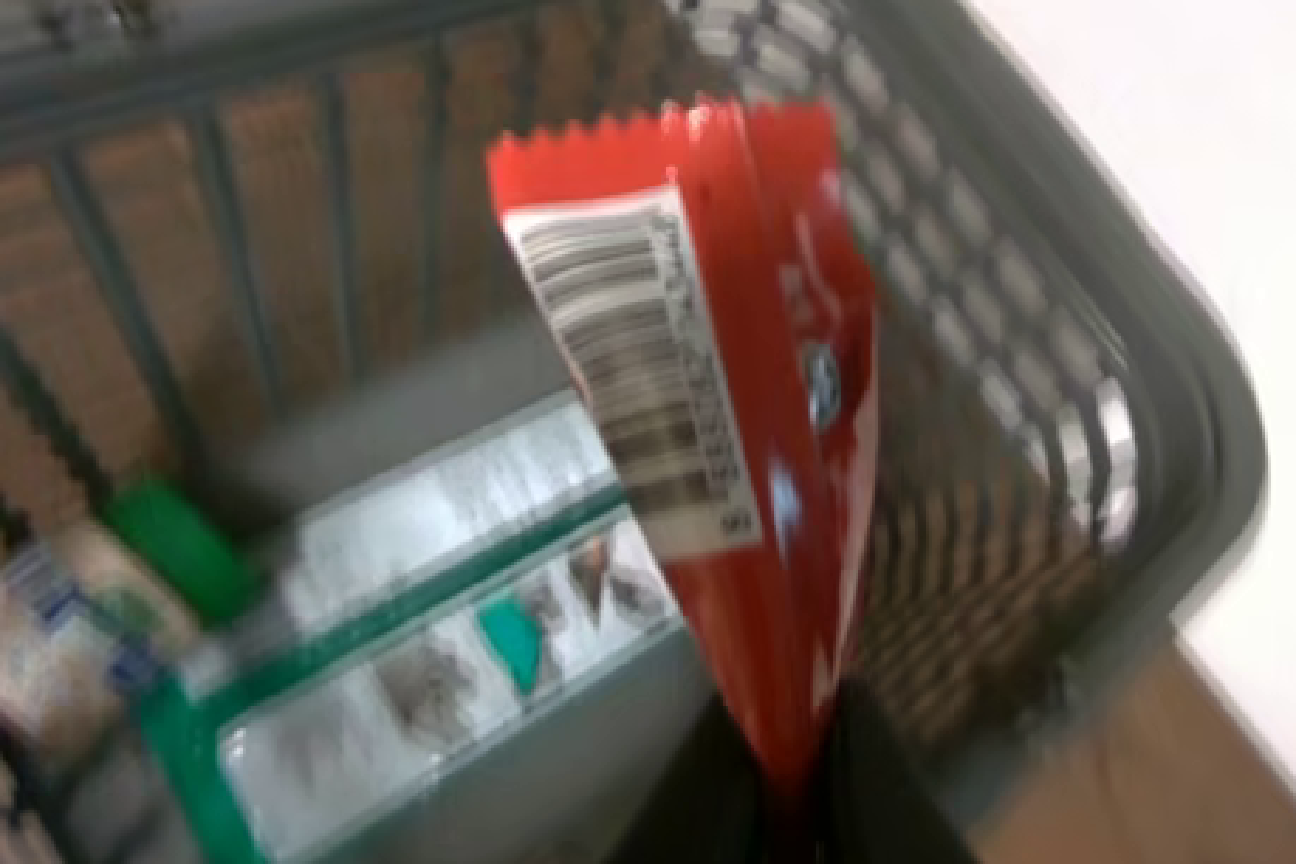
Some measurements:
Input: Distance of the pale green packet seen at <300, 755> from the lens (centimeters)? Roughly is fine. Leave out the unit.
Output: 37
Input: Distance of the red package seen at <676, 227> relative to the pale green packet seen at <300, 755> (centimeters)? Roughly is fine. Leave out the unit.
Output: 39
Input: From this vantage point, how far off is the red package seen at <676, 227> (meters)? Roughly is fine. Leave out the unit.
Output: 0.08
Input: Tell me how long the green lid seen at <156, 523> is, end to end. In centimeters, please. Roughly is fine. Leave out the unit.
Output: 6
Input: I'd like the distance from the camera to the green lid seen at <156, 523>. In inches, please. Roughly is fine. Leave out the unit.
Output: 13
